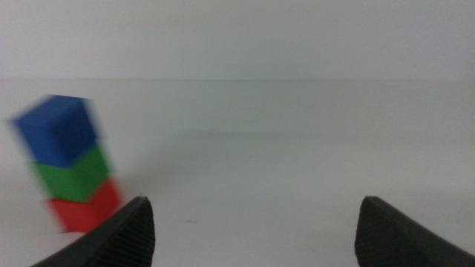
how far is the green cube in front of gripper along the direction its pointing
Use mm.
196
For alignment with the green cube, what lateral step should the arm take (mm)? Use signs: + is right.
-172
